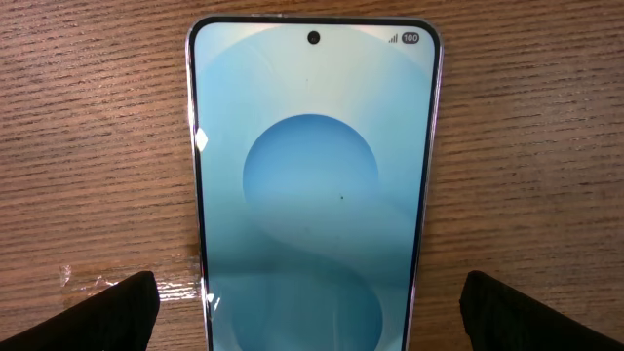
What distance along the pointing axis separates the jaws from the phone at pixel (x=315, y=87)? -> 0.8 in
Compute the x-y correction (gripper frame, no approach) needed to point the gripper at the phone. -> Right 0.1 in, up 2.2 in
